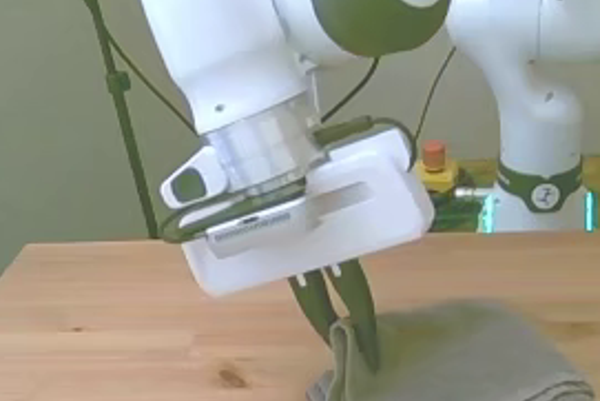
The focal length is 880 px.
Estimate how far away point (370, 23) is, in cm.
57.6
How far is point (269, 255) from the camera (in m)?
0.678
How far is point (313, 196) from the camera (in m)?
0.650
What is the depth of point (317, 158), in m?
0.644
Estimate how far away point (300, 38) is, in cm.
63.3
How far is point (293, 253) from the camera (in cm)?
67.2
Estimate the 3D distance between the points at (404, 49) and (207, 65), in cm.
13.5
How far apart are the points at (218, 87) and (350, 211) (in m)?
0.127
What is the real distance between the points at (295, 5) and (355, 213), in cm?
15.1
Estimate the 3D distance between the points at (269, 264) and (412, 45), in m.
0.201
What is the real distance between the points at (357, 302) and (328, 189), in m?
0.094
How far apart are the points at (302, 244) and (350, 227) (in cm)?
4.3
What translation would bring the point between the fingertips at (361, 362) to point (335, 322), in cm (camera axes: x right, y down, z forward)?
-2.1, -3.3, -0.6
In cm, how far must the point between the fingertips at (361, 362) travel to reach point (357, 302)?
6.2
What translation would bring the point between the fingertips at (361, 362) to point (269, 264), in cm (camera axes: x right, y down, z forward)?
-7.0, -7.9, -4.0
